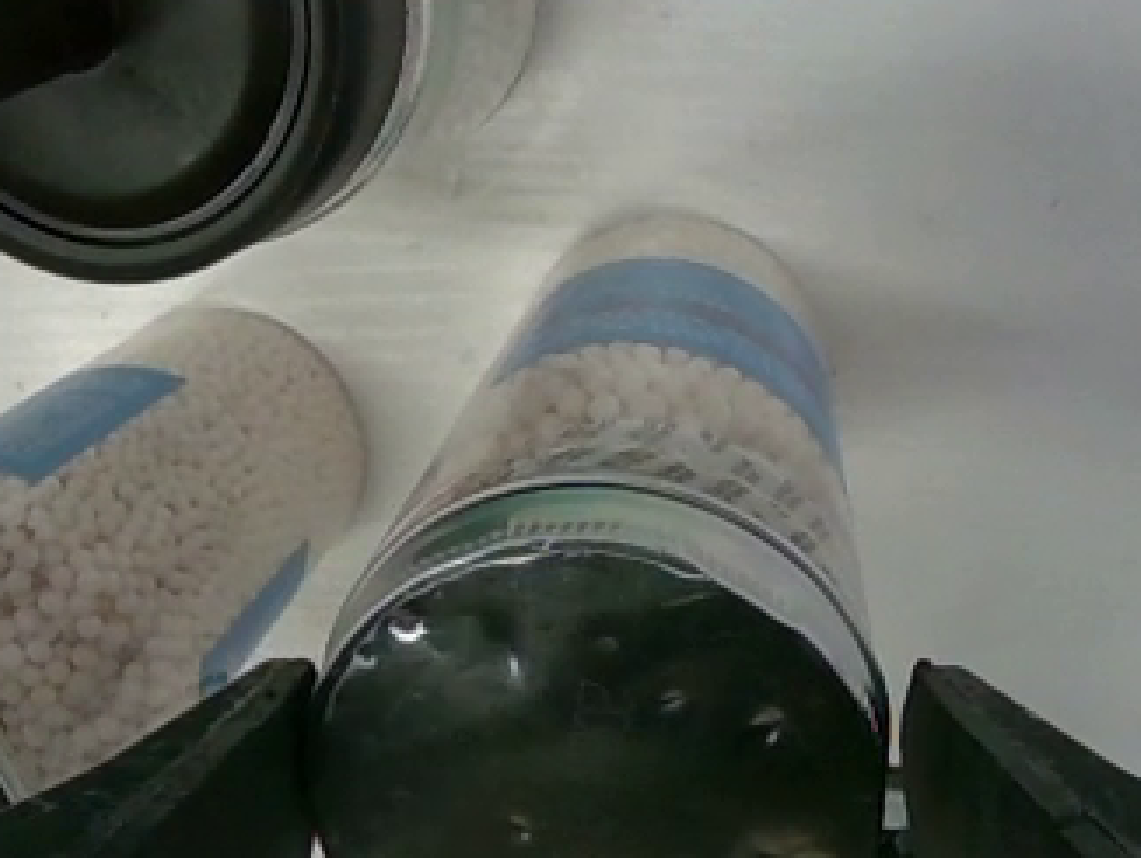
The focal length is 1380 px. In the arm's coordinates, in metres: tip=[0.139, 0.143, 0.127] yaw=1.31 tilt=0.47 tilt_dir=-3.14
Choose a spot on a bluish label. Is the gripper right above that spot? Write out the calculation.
Bluish label: pixel (78, 411)
Where the gripper would land: (607, 694)
Offset right in the image ≈ -0.094 m
Offset up in the image ≈ 0.007 m
Image right, in the arm's axes = (cos(yaw), sin(yaw)) = (cos(1.31), sin(1.31)) = (0.258, 0.966)
Image up, in the arm's axes = (-sin(yaw), cos(yaw)) = (-0.966, 0.258)
Move = offset right × image right + offset up × image up = -0.094 × (0.258, 0.966) + 0.007 × (-0.966, 0.258) = (-0.031, -0.089) m
Target = tip + move = (0.139, 0.143) + (-0.031, -0.089) = (0.108, 0.054) m
Length of the move = √((-0.031)² + (-0.089)²) = 0.094 m
Lined up (within 0.02 m)? 0.094 ≥ 0.02, so no
